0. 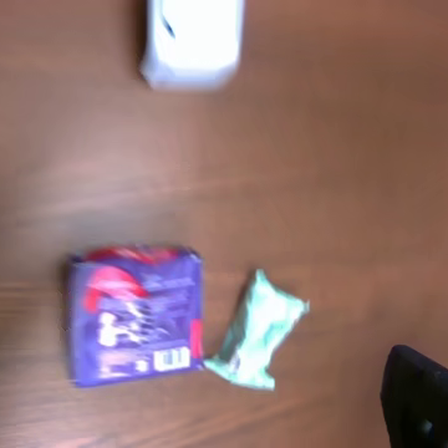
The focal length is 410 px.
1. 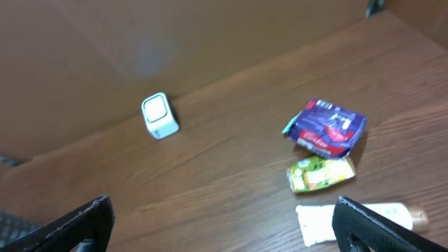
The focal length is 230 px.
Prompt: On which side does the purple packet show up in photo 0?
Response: Left

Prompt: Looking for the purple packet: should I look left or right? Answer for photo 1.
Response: Right

